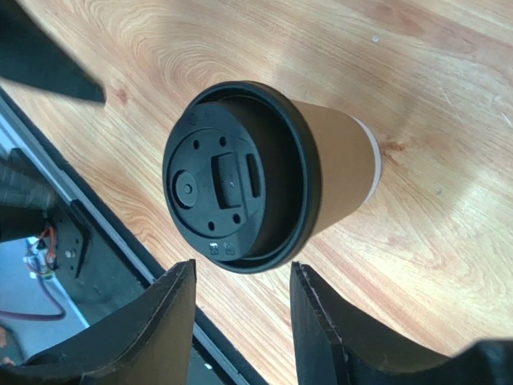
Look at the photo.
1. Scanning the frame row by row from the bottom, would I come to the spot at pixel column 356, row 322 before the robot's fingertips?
Yes.
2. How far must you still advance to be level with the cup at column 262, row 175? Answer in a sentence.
The approach-axis offset between the TCP and the cup at column 262, row 175 is 4.3cm.
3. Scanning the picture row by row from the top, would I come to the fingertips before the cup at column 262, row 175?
No.
